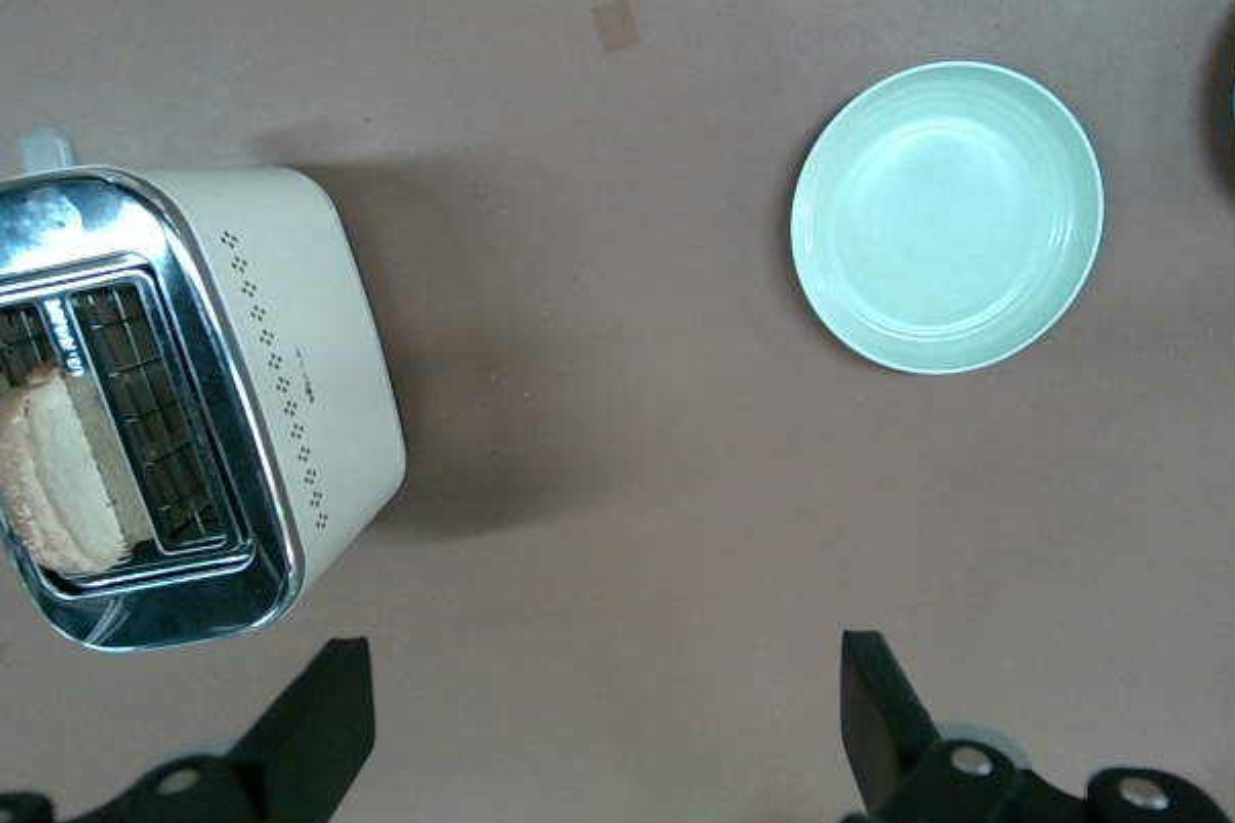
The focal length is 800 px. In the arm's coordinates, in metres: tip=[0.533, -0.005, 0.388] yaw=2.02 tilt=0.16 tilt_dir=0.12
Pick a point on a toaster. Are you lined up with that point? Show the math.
Toaster: at (193, 291)
Going straight down, the gripper lands at: (676, 303)
Error right in the picture ≈ -0.223 m
Error up in the picture ≈ 0.043 m
Picture right, in the arm's axes = (cos(yaw), sin(yaw)) = (cos(2.02), sin(2.02)) = (-0.434, 0.901)
Picture up, in the arm's axes = (-sin(yaw), cos(yaw)) = (-0.901, -0.434)
Move = error right × picture right + error up × picture up = -0.223 × (-0.434, 0.901) + 0.043 × (-0.901, -0.434) = (0.058, -0.220) m
Target = tip + move = (0.533, -0.005) + (0.058, -0.220) = (0.591, -0.225) m
Distance to move = √(0.058² + (-0.220)²) = 0.228 m
Lined up (within 0.02 m)? 0.228 ≥ 0.02, so no
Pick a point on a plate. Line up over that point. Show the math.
Plate: at (949, 209)
Going straight down, the gripper lands at: (676, 303)
Error right in the picture ≈ 0.181 m
Error up in the picture ≈ 0.062 m
Picture right, in the arm's axes = (cos(yaw), sin(yaw)) = (cos(2.02), sin(2.02)) = (-0.434, 0.901)
Picture up, in the arm's axes = (-sin(yaw), cos(yaw)) = (-0.901, -0.434)
Move = error right × picture right + error up × picture up = 0.181 × (-0.434, 0.901) + 0.062 × (-0.901, -0.434) = (-0.134, 0.136) m
Target = tip + move = (0.533, -0.005) + (-0.134, 0.136) = (0.399, 0.131) m
Distance to move = √((-0.134)² + 0.136²) = 0.191 m
Lined up already (within 0.02 m)? 0.191 ≥ 0.02, so no
